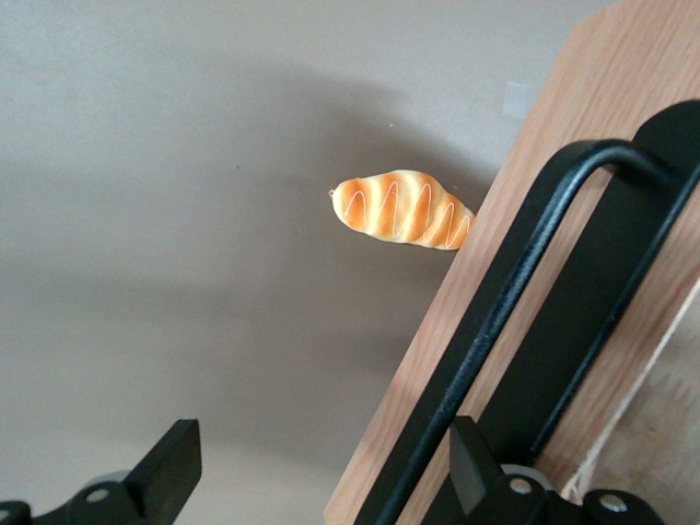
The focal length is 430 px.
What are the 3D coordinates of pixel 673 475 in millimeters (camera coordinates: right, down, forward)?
(127, 82, 167)

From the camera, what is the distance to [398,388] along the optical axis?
210 mm

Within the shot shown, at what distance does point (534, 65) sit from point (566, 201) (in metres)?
0.309

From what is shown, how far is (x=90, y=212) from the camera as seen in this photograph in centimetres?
33.5

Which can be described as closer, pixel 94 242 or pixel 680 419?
pixel 680 419

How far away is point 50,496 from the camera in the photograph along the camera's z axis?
0.391 meters

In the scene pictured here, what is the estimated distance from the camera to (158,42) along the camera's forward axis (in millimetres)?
313

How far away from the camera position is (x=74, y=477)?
391 mm

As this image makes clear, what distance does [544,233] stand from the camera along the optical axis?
12.2 cm

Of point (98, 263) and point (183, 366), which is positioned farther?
point (183, 366)

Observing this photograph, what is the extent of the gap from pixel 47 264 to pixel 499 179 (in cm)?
34.7

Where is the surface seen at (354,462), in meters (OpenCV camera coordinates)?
(0.001, 0.101, 0.221)

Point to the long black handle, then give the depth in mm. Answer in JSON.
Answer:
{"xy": [498, 314], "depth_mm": 127}

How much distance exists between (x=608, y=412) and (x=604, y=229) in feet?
0.183

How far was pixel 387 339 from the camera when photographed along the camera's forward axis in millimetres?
412

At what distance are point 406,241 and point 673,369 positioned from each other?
22.3 cm

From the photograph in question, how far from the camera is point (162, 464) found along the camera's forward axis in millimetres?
118

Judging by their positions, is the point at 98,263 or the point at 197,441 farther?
the point at 98,263
